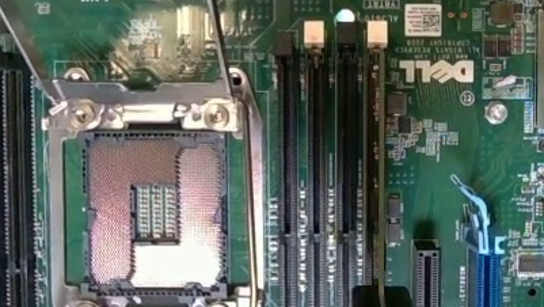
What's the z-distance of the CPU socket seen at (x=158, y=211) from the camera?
Maybe 0.191 metres.
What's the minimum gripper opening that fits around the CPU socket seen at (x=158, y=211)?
0.049 metres
